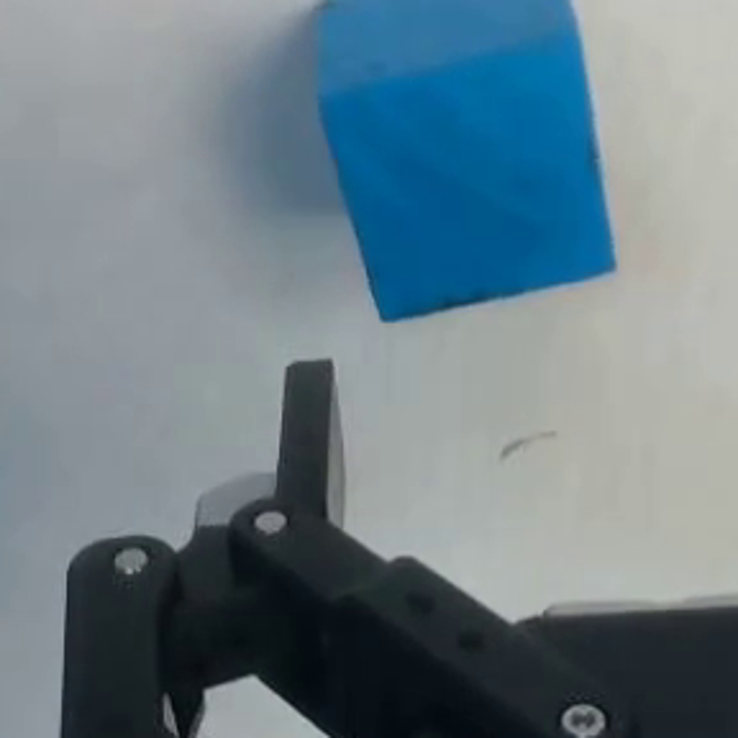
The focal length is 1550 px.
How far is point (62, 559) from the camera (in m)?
0.42
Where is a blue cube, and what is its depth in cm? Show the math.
Pixel: (452, 70)
Edge pixels: (337, 162), (589, 105)
Size in pixels = sqrt((589 - 337)**2 + (162 - 105)**2) = 258 px
True size ~ 4.8 cm
Distance from the camera = focal length * true size / size in pixels = 1550 * 4.8 / 258 = 28.8 cm
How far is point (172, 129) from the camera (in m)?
0.34
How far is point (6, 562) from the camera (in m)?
0.42
